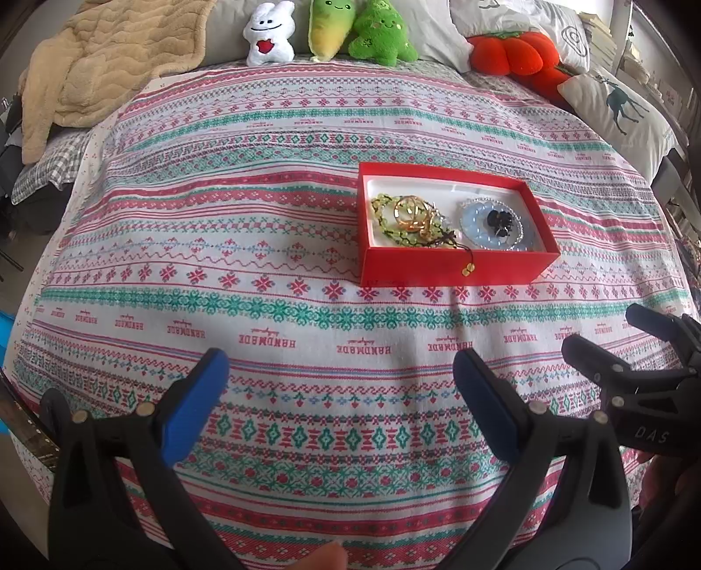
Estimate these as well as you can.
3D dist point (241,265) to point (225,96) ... 346 millimeters
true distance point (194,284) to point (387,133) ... 295 millimeters
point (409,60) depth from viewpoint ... 478 millimeters
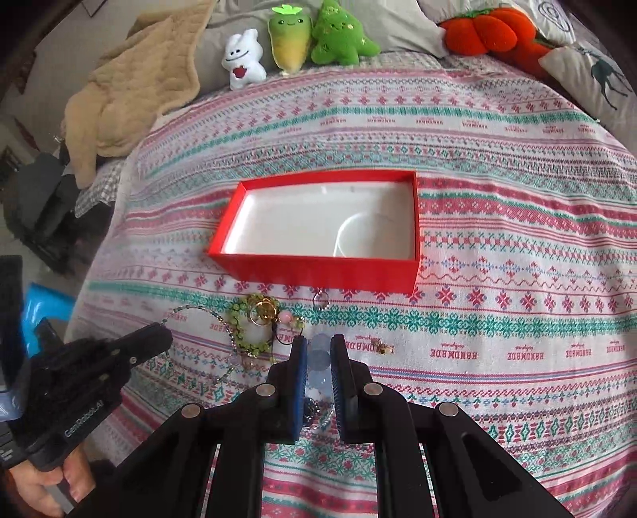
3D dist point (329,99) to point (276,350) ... 377 millimeters
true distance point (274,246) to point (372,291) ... 95 millimeters
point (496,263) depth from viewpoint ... 185 millimeters
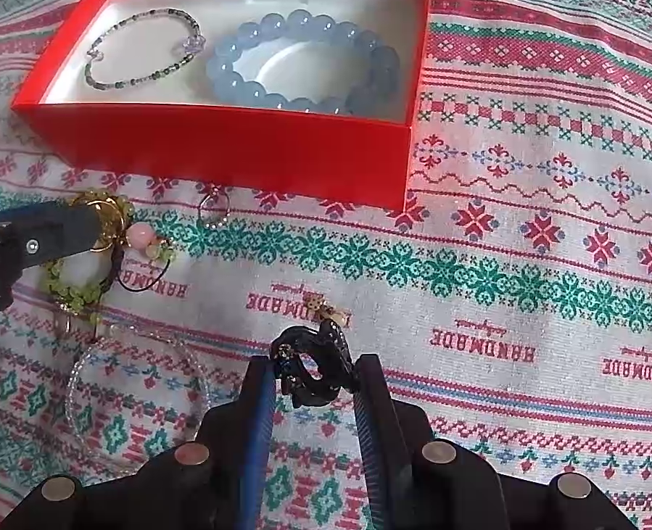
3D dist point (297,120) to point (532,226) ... 103 millimeters
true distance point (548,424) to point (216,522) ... 130 millimeters
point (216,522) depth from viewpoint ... 65 millimeters
